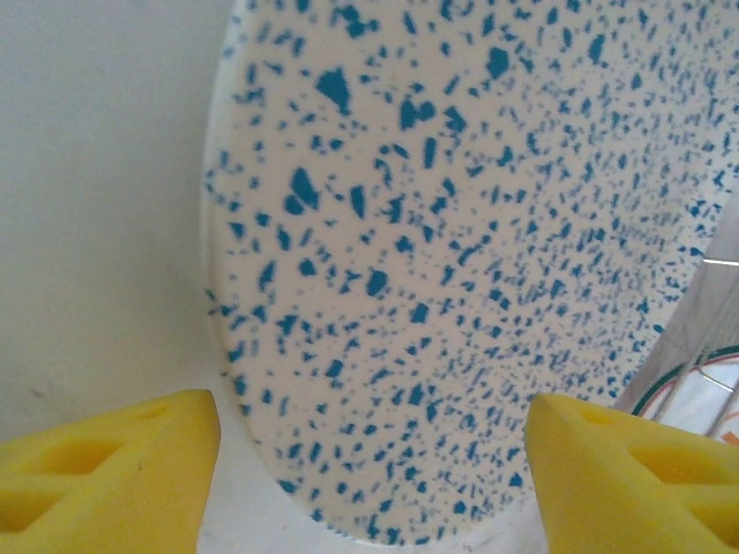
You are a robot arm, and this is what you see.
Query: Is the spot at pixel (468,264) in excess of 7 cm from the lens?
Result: Yep.
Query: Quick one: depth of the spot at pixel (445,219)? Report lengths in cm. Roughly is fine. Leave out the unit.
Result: 11
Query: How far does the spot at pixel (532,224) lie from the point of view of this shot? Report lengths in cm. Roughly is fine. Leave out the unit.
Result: 13
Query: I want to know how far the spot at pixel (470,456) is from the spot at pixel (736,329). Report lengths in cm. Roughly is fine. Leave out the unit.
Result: 28
